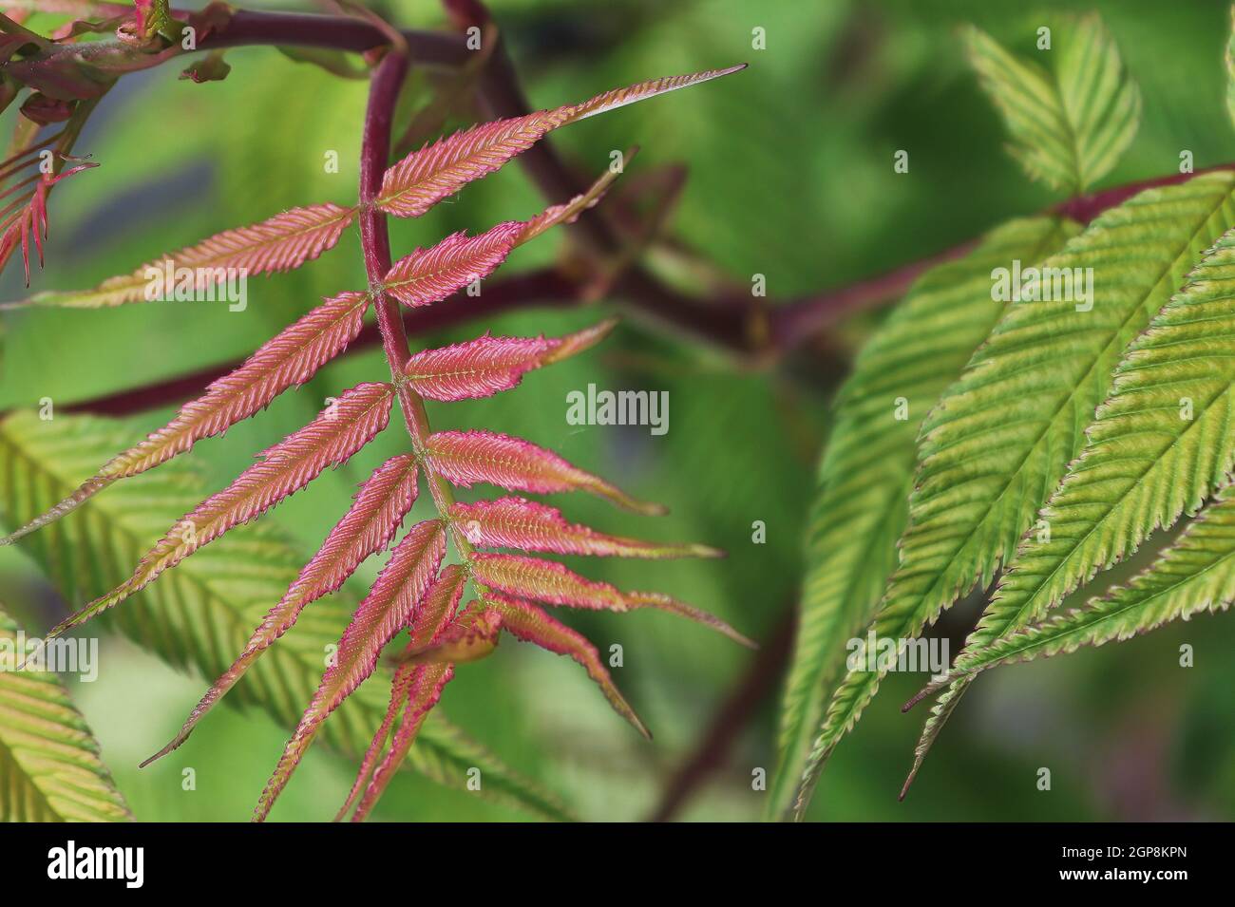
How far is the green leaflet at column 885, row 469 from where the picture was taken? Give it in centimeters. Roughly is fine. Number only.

20

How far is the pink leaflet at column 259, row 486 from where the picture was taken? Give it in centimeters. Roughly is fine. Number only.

15

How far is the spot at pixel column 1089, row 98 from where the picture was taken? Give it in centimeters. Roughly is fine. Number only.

21

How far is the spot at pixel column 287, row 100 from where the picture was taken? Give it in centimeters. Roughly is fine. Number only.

29

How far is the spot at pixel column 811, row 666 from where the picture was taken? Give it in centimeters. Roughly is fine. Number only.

18

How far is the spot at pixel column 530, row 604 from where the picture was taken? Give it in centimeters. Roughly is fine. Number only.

15

